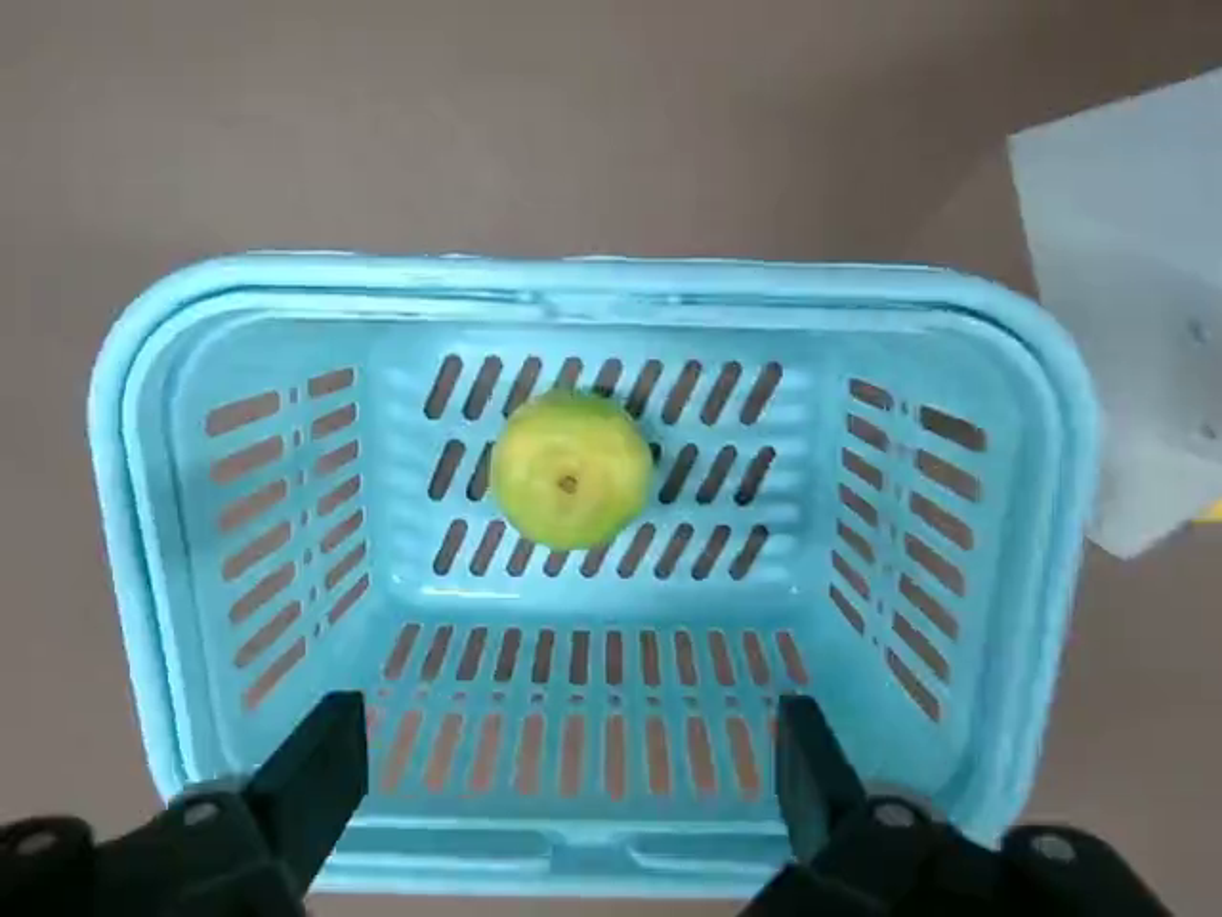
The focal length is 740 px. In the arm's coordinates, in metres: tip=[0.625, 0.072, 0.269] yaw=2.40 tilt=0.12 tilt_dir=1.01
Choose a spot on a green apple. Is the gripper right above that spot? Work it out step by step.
Green apple: at (569, 453)
Going straight down, the gripper lands at: (594, 471)
Offset right in the image ~ -0.012 m
Offset up in the image ~ 0.009 m
Image right, in the arm's axes = (cos(yaw), sin(yaw)) = (cos(2.40), sin(2.40)) = (-0.737, 0.675)
Image up, in the arm's axes = (-sin(yaw), cos(yaw)) = (-0.675, -0.737)
Move = offset right * image right + offset up * image up = -0.012 * (-0.737, 0.675) + 0.009 * (-0.675, -0.737) = (0.003, -0.015) m
Target = tip + move = (0.625, 0.072) + (0.003, -0.015) = (0.628, 0.057) m
Distance to move = sqrt(0.003**2 + (-0.015)**2) = 0.015 m
Lined up (within 0.02 m)? 0.015 < 0.02, so yes
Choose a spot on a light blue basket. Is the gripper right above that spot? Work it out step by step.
Light blue basket: at (871, 434)
Going straight down, the gripper lands at: (594, 471)
Offset right in the image ~ 0.136 m
Offset up in the image ~ 0.015 m
Image right, in the arm's axes = (cos(yaw), sin(yaw)) = (cos(2.40), sin(2.40)) = (-0.737, 0.675)
Image up, in the arm's axes = (-sin(yaw), cos(yaw)) = (-0.675, -0.737)
Move = offset right * image right + offset up * image up = 0.136 * (-0.737, 0.675) + 0.015 * (-0.675, -0.737) = (-0.110, 0.081) m
Target = tip + move = (0.625, 0.072) + (-0.110, 0.081) = (0.515, 0.153) m
Distance to move = sqrt((-0.110)**2 + 0.081**2) = 0.137 m
Lined up (within 0.02 m)? 0.137 >= 0.02, so no
